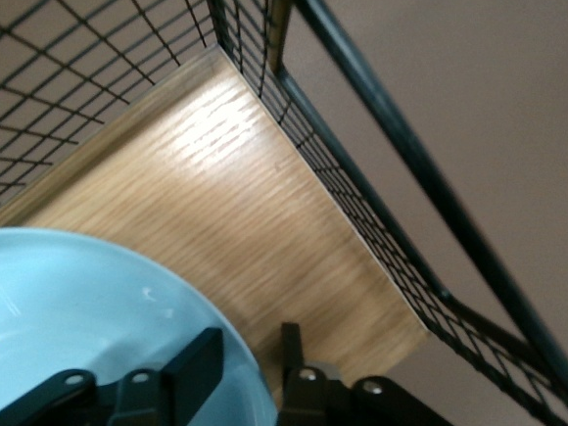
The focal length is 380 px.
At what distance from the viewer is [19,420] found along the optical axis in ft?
0.30

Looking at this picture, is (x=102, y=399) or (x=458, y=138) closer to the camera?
(x=102, y=399)

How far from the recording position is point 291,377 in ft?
0.39

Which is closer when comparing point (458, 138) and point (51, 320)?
point (51, 320)

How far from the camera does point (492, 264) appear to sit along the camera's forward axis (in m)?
0.07

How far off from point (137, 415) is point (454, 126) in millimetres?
312

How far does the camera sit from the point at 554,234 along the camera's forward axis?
329 mm

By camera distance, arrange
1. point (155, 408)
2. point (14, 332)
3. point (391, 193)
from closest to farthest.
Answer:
point (155, 408) → point (14, 332) → point (391, 193)

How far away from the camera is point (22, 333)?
0.473ft

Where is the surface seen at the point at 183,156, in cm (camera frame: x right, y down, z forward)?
(-4.1, -2.3, 15.2)

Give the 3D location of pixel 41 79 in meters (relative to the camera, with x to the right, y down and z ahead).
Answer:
(-0.191, -0.105, 0.291)

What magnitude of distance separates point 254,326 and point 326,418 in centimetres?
6.9

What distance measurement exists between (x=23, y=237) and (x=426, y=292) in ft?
0.49

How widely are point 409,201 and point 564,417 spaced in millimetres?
215

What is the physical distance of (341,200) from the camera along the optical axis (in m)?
0.17

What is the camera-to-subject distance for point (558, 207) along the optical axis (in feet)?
1.07

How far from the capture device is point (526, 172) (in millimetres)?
323

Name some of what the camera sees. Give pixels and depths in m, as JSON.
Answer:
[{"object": "pale blue plate", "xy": [59, 307], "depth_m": 0.145}]
